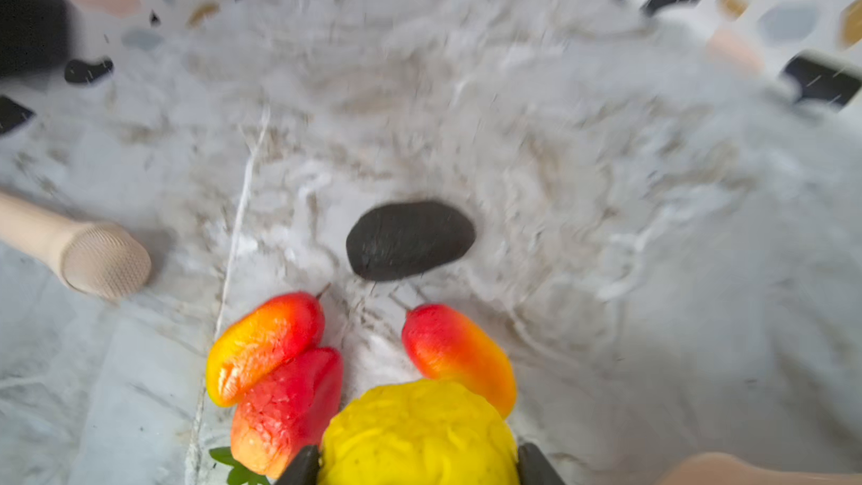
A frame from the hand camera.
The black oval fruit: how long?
8.7 cm

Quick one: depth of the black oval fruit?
23.5 cm

